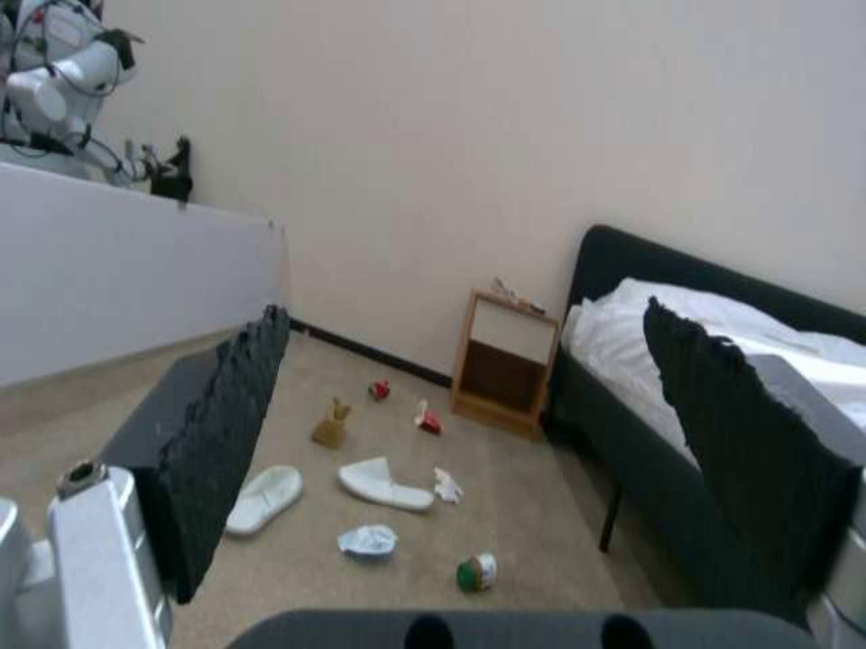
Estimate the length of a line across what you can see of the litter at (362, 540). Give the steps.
Real span ≈ 12.9 cm
Opposite edges: (337, 540), (395, 540)
Apparent span = 395 - 337 = 58 px
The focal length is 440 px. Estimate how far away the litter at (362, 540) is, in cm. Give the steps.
Depth = focal length · real span / apparent span = 440 · 12.9 / 58 = 97.9 cm
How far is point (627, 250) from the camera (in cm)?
222.4
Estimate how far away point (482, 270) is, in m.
2.340
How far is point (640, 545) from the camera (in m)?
1.436
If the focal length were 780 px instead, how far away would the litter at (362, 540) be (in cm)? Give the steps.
Depth = focal length · real span / apparent span = 780 · 12.9 / 58 = 173.5 cm
